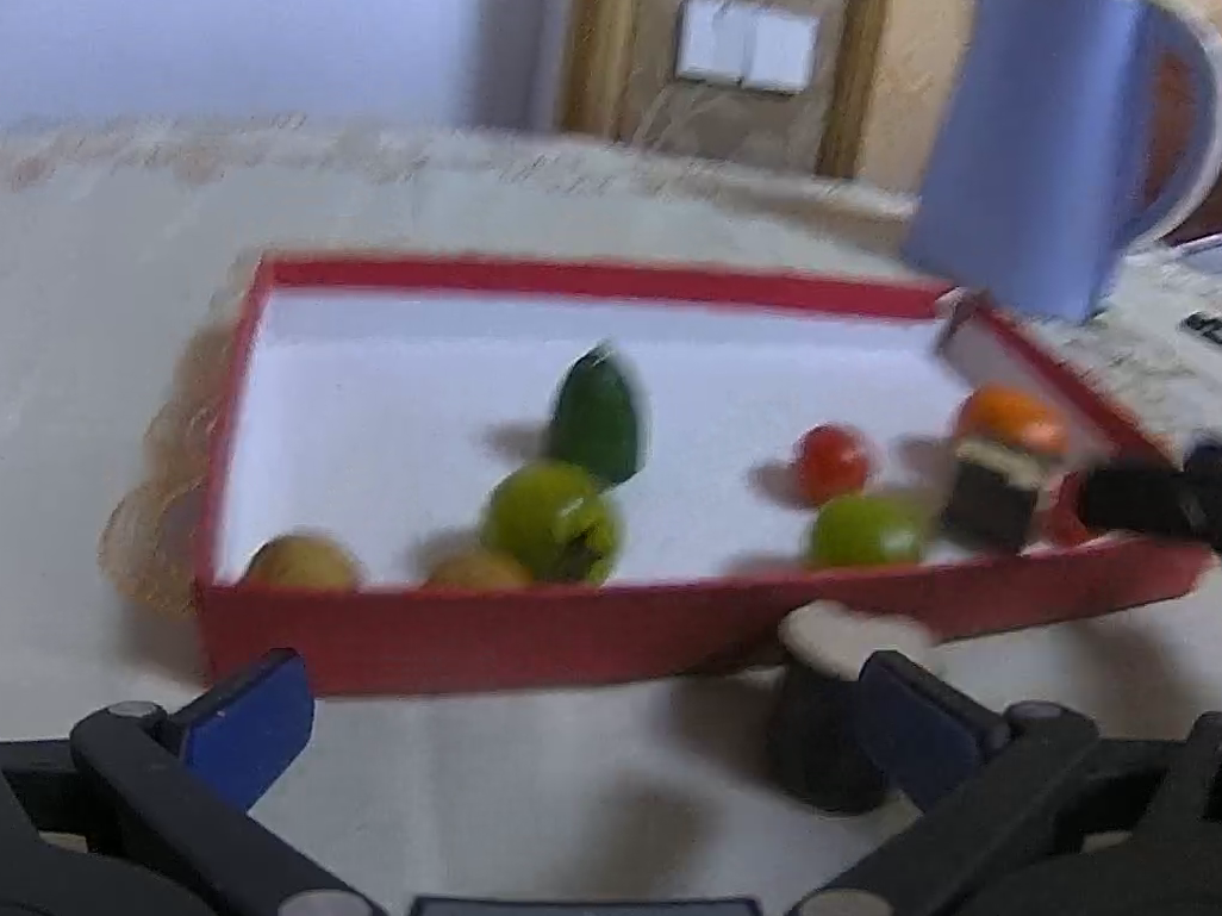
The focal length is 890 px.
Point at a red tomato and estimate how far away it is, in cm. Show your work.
Pixel: (833, 460)
Edges: (794, 474), (867, 448)
Span in the image = √((867 - 794)² + (474 - 448)²) = 77 px
Physical span ≈ 2.4 cm
Depth = focal length × physical span / span in the image = 890 × 2.4 / 77 = 27.7 cm
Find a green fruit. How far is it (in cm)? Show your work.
Pixel: (555, 522)
Edges: (497, 487), (615, 563)
Span in the image = √((615 - 497)² + (563 - 487)²) = 140 px
Physical span ≈ 3.2 cm
Depth = focal length × physical span / span in the image = 890 × 3.2 / 140 = 20.3 cm
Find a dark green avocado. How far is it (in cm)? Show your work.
Pixel: (600, 415)
Edges: (553, 403), (646, 424)
Span in the image = √((646 - 553)² + (424 - 403)²) = 95 px
Physical span ≈ 2.8 cm
Depth = focal length × physical span / span in the image = 890 × 2.8 / 95 = 26.2 cm
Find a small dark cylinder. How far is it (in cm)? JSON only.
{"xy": [821, 716], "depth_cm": 16.6}
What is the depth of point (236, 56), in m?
0.842
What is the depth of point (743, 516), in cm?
26.2
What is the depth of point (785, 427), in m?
0.316
